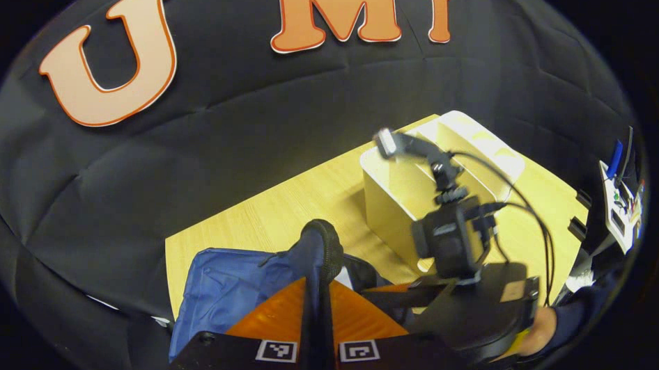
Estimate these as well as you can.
the blue schoolbag @ x=228, y=284 distance from viewpoint - 12.5 inches
the wooden table @ x=255, y=220 depth - 21.5 inches
the bookshelf @ x=394, y=186–the wooden table @ x=255, y=220 distance - 14.1 inches
spatial distance the spot at x=345, y=56 to the blue schoolbag @ x=228, y=284 - 23.1 inches
d_depth(the bookshelf @ x=394, y=186, the spot at x=205, y=101) - 4.8 inches
